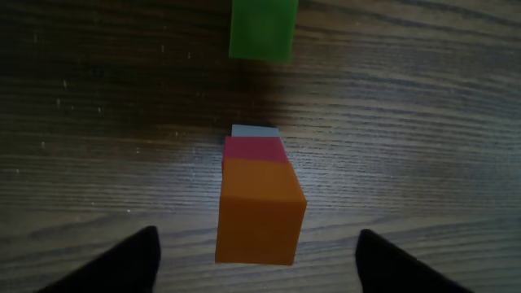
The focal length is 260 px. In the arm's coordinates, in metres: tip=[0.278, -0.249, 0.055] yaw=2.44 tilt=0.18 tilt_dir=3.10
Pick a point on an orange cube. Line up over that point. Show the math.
Orange cube: at (263, 203)
Spot straight below the gripper: (255, 244)
Error right in the image ≈ 0.002 m
Error up in the image ≈ 0.023 m
Image right, in the arm's axes = (cos(yaw), sin(yaw)) = (cos(2.44), sin(2.44)) = (-0.764, 0.645)
Image up, in the arm's axes = (-sin(yaw), cos(yaw)) = (-0.645, -0.764)
Move = error right × image right + error up × image up = 0.002 × (-0.764, 0.645) + 0.023 × (-0.645, -0.764) = (-0.016, -0.016) m
Target = tip + move = (0.278, -0.249) + (-0.016, -0.016) = (0.262, -0.265) m
Length of the move = √((-0.016)² + (-0.016)²) = 0.023 m
Lined up to begin with (within 0.02 m)? 0.023 ≥ 0.02, so no
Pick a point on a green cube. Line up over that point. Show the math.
Green cube: at (263, 17)
Spot straight below the gripper: (255, 244)
Error right in the image ≈ 0.007 m
Error up in the image ≈ 0.079 m
Image right, in the arm's axes = (cos(yaw), sin(yaw)) = (cos(2.44), sin(2.44)) = (-0.764, 0.645)
Image up, in the arm's axes = (-sin(yaw), cos(yaw)) = (-0.645, -0.764)
Move = error right × image right + error up × image up = 0.007 × (-0.764, 0.645) + 0.079 × (-0.645, -0.764) = (-0.056, -0.056) m
Target = tip + move = (0.278, -0.249) + (-0.056, -0.056) = (0.222, -0.305) m
Length of the move = √((-0.056)² + (-0.056)²) = 0.079 m
Lined up to begin with (within 0.02 m)? 0.079 ≥ 0.02, so no
